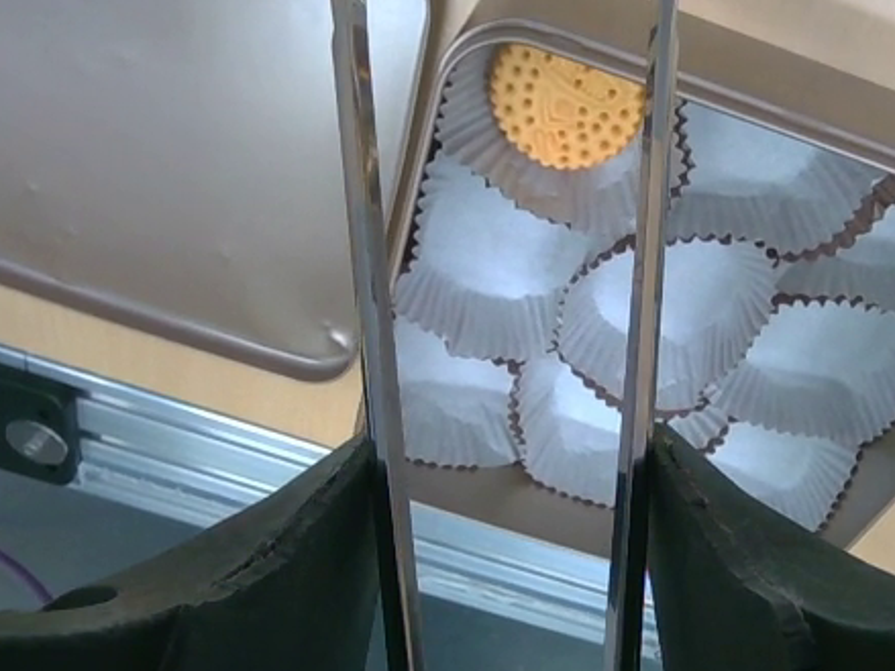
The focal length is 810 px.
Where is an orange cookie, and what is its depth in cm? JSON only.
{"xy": [569, 115], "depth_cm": 24.8}
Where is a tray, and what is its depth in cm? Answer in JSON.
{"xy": [117, 141], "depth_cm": 28.7}
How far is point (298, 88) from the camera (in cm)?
26.6
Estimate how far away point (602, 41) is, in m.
0.20
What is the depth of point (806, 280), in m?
0.26
